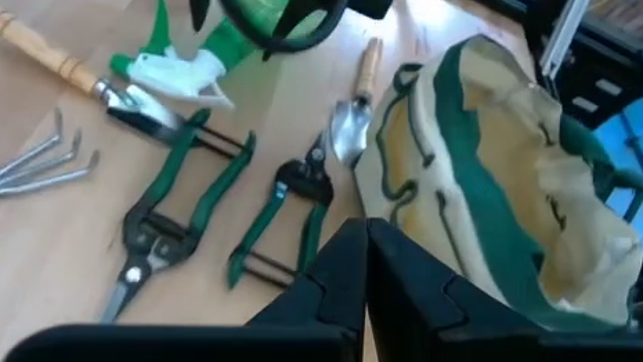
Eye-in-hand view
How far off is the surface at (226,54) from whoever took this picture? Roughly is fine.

Around 0.34m.

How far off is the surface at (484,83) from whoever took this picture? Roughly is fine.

Around 0.29m.

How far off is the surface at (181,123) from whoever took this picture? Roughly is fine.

Around 0.33m.

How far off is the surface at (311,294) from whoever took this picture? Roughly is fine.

Around 0.07m.

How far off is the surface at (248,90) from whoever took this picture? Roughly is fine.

Around 0.38m.

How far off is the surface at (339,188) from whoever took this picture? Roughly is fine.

Around 0.36m.

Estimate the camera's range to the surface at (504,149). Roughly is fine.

Around 0.33m.

